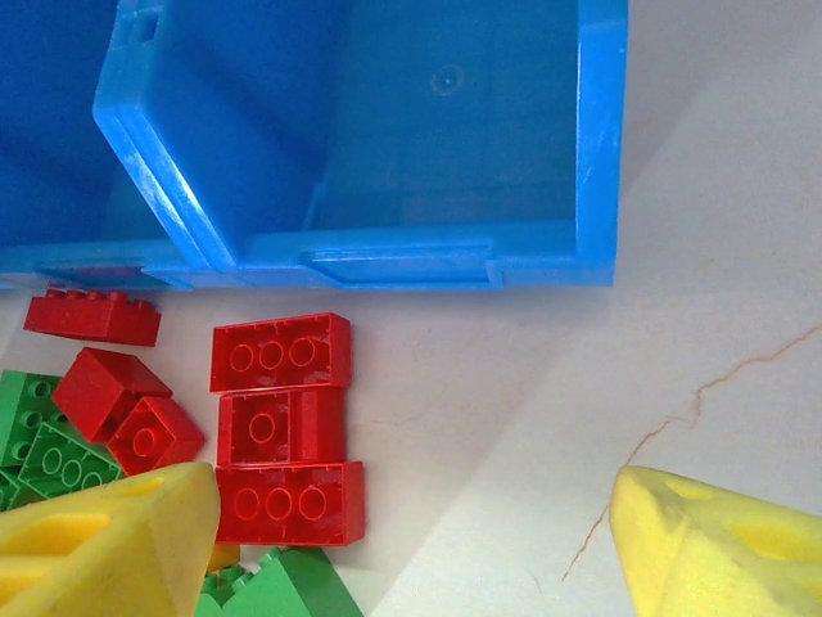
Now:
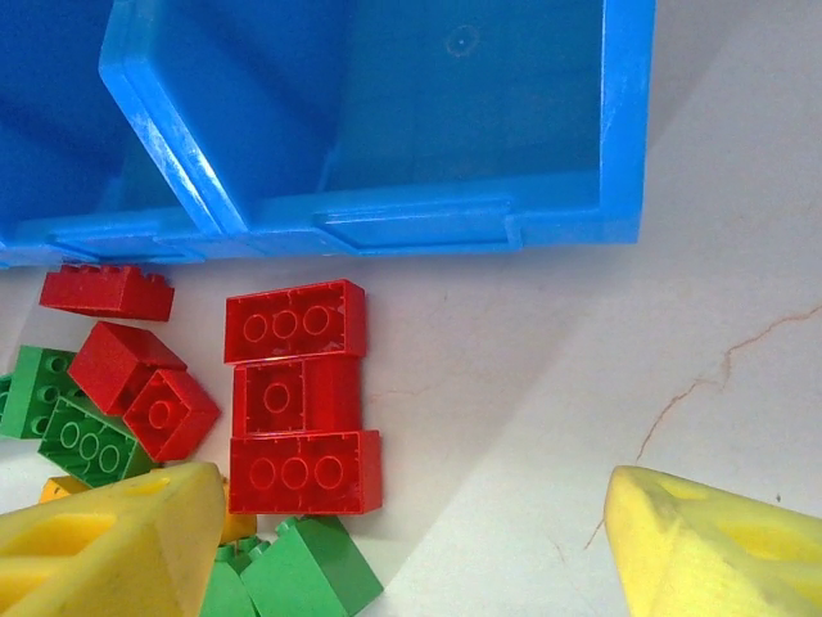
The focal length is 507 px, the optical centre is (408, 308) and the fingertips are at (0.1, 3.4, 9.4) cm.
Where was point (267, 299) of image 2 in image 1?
[253, 330]
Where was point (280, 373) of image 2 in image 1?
[266, 403]
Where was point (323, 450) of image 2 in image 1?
[307, 481]
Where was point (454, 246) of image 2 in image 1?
[437, 283]
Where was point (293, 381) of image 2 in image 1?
[278, 411]
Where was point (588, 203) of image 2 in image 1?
[566, 250]
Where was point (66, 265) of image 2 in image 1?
[51, 289]
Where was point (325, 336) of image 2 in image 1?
[311, 367]
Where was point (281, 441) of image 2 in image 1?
[266, 471]
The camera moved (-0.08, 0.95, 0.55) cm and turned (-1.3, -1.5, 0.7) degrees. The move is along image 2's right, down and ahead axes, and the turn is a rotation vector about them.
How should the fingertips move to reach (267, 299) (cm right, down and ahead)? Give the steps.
In image 1: (253, 330)
Lens distortion: small
Corrected for the turn = (253, 330) rotated by (1.3, 1.5, -0.7) degrees = (268, 320)
Shift in y = 320 - 299 = 21 px
Pixels from centre = 320 - 308 = 12 px
Depth = (focal length × move down - pixels from centre × move ahead) / shift = (507 × 0.95 - 12 × 0.55) / 21 = (481.65 - 6.6) / 21 = 475.05 / 21 = 22.6 cm
Right of the camera = (x - centre x) × depth / focal length = (267 - 408) × 22.6 / 507 = -6.3 cm
Down from the camera = (y - centre y) × depth / focal length = (299 - 308) × 22.6 / 507 = -0.4 cm
From the fingertips = (right, down, depth) - fingertips = (-6.3, -0.4, 22.6) - (0.1, 3.4, 9.4) = (-6.4, -3.8, 13.2) cm
Is that point where the fingertips would close? no
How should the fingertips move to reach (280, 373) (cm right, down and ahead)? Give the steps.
In image 1: (266, 403)
Lens distortion: small
Corrected for the turn = (266, 403) rotated by (1.3, 1.5, -0.7) degrees = (282, 392)
Shift in y = 392 - 373 = 19 px
Pixels from centre = 392 - 308 = 84 px
Depth = (focal length × move down - pixels from centre × move ahead) / shift = (507 × 0.95 - 84 × 0.55) / 19 = (481.65 - 46.2) / 19 = 435.45 / 19 = 22.9 cm
Right of the camera = (x - centre x) × depth / focal length = (280 - 408) × 22.9 / 507 = -5.8 cm
Down from the camera = (y - centre y) × depth / focal length = (373 - 308) × 22.9 / 507 = 2.9 cm
From the fingertips = (right, down, depth) - fingertips = (-5.8, 2.9, 22.9) - (0.1, 3.4, 9.4) = (-5.9, -0.5, 13.5) cm
Is that point where the fingertips would close? no
